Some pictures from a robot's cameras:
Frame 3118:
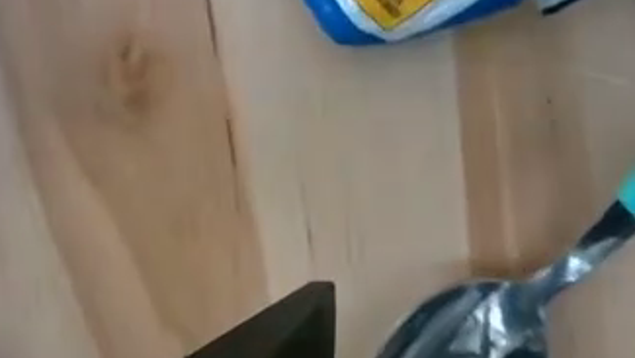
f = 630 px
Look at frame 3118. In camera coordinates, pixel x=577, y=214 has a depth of 131mm.
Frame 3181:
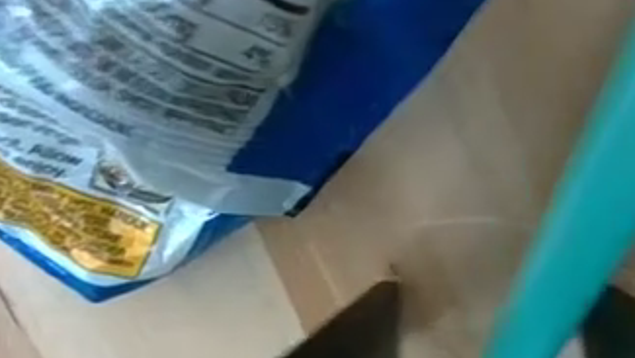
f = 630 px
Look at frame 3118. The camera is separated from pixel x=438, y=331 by 129mm.
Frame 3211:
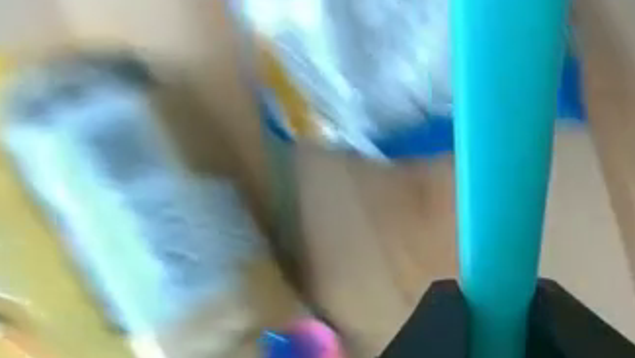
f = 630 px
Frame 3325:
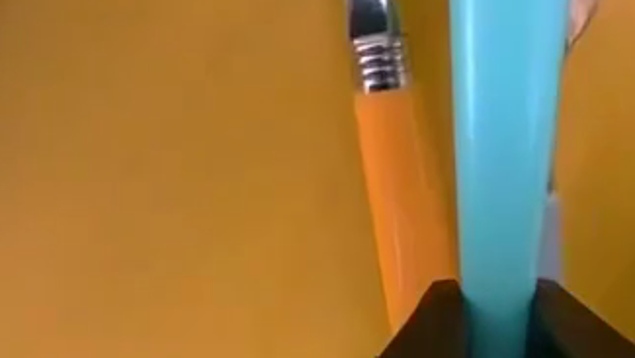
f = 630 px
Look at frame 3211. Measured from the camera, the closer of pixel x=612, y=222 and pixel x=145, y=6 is pixel x=612, y=222.
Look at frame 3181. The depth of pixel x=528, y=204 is 97mm.
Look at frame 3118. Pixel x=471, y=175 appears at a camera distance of 131mm.
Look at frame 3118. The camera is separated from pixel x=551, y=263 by 133mm.
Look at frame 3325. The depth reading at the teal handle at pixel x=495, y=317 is 87mm.
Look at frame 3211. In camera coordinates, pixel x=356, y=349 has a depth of 247mm.
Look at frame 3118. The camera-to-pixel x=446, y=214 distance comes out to 133mm.
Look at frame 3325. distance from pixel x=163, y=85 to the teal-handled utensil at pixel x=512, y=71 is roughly 78mm
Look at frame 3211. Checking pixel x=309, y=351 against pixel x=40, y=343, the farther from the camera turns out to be pixel x=40, y=343.
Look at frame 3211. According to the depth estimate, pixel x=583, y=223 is 201mm from the camera.
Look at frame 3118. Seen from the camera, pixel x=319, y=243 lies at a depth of 135mm.
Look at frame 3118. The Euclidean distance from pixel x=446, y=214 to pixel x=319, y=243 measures 27mm.
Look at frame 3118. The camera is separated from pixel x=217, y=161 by 132mm.
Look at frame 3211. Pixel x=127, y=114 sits 213mm from the camera.
